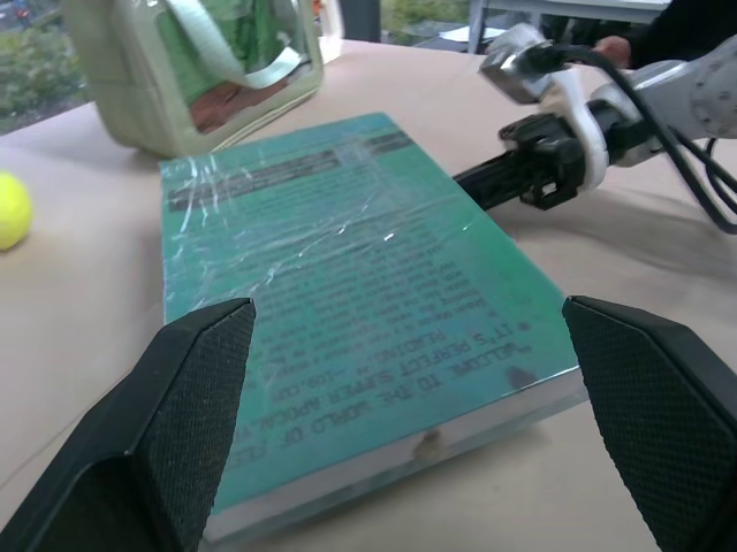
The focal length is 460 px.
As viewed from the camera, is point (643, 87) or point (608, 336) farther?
point (643, 87)

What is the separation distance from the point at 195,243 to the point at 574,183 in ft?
0.754

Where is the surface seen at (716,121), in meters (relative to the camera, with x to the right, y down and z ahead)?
(0.208, -0.095, 0.267)

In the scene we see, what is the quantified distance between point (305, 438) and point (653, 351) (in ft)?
0.354

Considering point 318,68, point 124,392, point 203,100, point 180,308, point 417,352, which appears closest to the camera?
point 124,392

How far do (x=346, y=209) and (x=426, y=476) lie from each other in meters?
0.143

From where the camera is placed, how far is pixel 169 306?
20.5 cm

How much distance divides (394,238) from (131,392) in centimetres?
17.5

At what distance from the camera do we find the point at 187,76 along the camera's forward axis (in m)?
0.381

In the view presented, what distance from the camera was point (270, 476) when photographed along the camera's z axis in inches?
5.43

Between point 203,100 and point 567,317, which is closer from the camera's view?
point 567,317

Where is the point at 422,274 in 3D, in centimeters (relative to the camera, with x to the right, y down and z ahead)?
(2.4, -0.2, 20.5)

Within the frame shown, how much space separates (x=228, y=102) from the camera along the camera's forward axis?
16.56 inches

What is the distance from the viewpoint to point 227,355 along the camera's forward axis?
8.4 cm

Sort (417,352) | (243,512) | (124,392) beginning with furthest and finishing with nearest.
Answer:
(417,352) → (243,512) → (124,392)

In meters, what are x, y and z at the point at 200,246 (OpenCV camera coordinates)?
(-0.088, -0.017, 0.237)

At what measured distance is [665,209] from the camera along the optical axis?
1.092 ft

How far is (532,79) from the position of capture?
26.5 cm

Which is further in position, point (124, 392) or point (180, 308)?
point (180, 308)

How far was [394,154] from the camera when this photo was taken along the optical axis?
29.7 centimetres

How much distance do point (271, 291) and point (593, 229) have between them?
0.764 feet

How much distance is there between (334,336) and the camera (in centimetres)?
18.0
